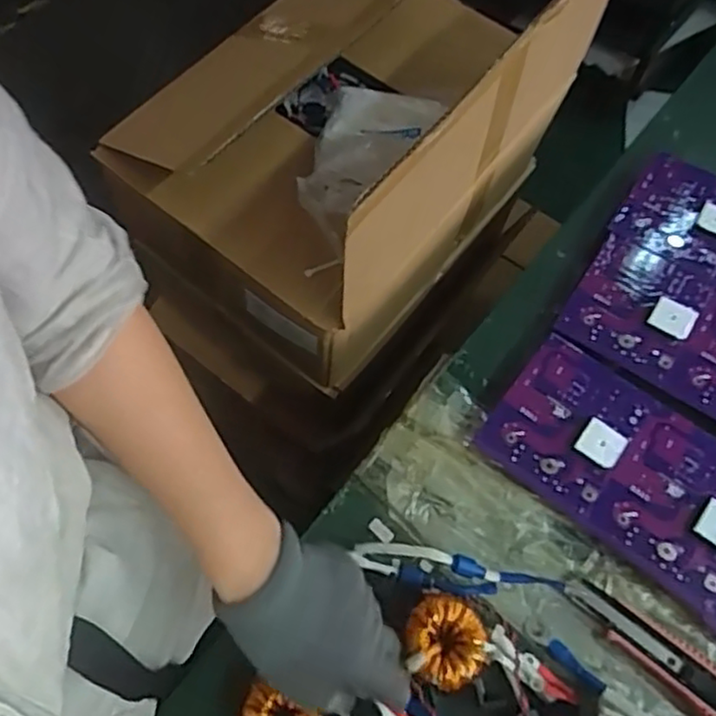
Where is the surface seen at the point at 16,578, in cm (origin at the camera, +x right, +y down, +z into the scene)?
(-14.7, 9.3, 28.6)

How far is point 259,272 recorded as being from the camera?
611 millimetres

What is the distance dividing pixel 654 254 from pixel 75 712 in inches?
23.15

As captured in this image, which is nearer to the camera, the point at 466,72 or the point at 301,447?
the point at 466,72

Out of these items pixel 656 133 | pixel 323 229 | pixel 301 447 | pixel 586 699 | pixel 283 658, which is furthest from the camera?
pixel 301 447

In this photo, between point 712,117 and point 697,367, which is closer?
point 697,367

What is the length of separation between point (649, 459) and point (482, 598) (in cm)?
17.4

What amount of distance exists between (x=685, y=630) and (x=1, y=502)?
0.493 meters

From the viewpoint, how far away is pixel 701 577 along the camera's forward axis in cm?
53.2

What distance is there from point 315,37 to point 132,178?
0.798ft

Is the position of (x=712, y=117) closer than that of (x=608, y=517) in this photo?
No

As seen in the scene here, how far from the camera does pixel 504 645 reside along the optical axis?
0.512 metres

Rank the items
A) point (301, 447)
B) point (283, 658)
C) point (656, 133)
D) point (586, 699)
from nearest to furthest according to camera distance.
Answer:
point (283, 658) < point (586, 699) < point (656, 133) < point (301, 447)

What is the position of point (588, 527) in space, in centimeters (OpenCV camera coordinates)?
(17.6, 12.7, 54.9)

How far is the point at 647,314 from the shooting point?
0.615 metres

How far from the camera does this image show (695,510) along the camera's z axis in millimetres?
547

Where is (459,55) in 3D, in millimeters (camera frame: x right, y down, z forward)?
(117, -356, 755)

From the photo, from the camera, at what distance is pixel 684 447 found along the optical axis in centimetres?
56.6

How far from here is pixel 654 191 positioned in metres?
0.671

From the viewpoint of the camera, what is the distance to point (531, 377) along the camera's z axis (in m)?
0.589

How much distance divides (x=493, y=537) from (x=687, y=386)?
21.2cm

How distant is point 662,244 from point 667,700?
379 mm

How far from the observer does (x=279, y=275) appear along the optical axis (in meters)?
0.613
